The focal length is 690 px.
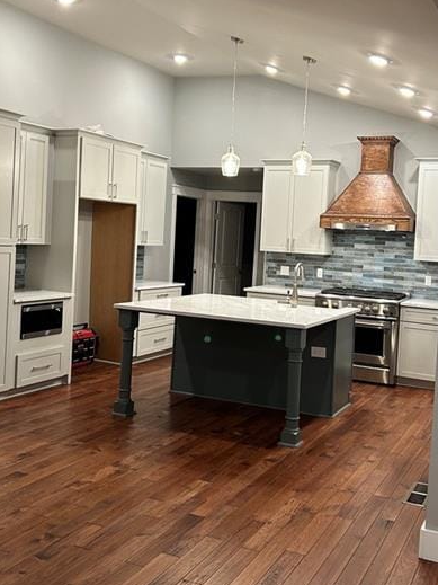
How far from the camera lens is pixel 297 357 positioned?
4973mm

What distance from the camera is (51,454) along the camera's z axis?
184 inches

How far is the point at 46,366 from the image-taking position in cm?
638

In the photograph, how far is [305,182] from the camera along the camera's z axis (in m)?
7.82

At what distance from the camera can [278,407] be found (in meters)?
5.97

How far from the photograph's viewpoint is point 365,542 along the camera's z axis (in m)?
3.56

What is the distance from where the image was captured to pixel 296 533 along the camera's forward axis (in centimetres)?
364

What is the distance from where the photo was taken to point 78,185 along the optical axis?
21.8 ft

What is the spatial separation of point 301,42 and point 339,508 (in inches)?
125

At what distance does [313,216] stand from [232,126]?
165 cm

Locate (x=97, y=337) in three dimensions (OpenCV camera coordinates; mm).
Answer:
(-1343, 493, 7745)

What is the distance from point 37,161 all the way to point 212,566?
4.40 m

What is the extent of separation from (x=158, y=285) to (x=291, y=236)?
1645 millimetres

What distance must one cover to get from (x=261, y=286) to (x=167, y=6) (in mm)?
4236

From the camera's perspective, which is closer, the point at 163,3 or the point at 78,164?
the point at 163,3

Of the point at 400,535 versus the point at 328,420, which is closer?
the point at 400,535

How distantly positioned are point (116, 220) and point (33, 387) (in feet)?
7.18

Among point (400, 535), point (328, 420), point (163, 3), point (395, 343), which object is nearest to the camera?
point (400, 535)

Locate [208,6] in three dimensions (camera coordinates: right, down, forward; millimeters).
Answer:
(-67, -1860, 4387)

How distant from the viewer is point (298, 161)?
5.77 metres

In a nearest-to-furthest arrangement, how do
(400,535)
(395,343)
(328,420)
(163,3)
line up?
(400,535) < (163,3) < (328,420) < (395,343)

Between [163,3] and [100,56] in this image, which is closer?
[163,3]

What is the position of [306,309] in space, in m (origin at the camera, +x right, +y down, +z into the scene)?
(0.73, 0.14, 5.74)
